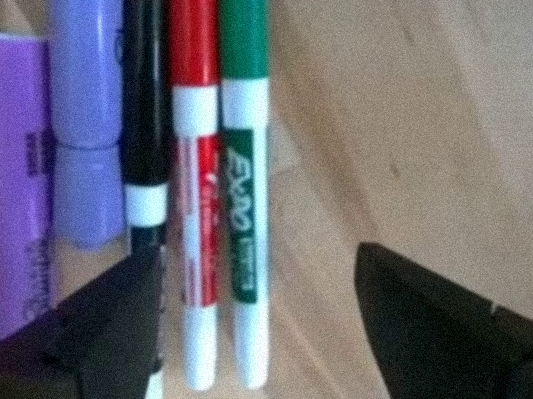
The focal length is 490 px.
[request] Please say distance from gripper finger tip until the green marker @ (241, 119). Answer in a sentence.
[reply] The straight-line distance between the gripper tips and the green marker @ (241, 119) is 0.034 metres.
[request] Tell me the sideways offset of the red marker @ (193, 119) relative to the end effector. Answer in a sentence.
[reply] Measured left/right from the fingertips, the red marker @ (193, 119) sits 0.017 metres left.
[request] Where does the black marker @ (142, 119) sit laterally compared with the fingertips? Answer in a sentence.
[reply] The sideways correction needed to align the end effector with the black marker @ (142, 119) is 0.030 metres left.
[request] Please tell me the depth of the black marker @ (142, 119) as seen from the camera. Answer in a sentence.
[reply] The range from the camera to the black marker @ (142, 119) is 0.123 metres.
